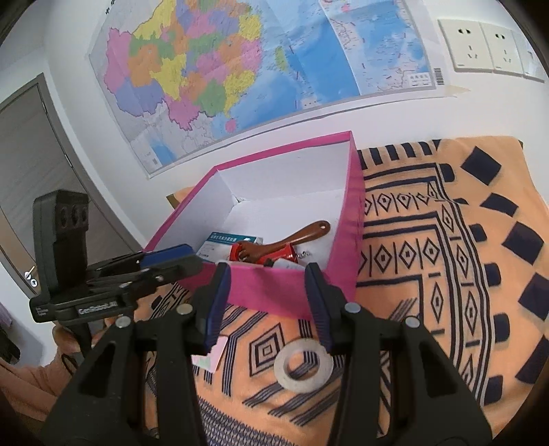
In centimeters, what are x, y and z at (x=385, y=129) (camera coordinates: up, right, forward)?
(14.2, 19.6, 28.8)

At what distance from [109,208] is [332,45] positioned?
4.975ft

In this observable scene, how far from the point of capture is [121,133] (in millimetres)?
631

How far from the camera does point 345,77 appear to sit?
0.859 feet

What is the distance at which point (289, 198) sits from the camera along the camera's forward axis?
0.402 m

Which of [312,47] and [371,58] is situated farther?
[312,47]

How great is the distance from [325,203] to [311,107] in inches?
6.66

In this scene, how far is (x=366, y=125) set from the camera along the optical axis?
11.82 inches

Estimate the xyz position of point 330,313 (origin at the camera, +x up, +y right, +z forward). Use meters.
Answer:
(-0.038, 0.025, 0.074)

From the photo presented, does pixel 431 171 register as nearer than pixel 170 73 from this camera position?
Yes

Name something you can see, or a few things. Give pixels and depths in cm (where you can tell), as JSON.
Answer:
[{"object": "map", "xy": [240, 69], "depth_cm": 32.2}, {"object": "white tape ring", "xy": [304, 364]}, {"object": "grey door", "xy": [34, 172]}]

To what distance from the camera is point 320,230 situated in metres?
0.289

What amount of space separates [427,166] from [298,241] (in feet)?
0.781

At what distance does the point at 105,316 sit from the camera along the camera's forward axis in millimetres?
96

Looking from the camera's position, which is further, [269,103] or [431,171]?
[269,103]

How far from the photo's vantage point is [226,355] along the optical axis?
0.689 feet

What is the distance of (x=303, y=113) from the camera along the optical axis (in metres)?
0.338

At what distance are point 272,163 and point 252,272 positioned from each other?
249 mm
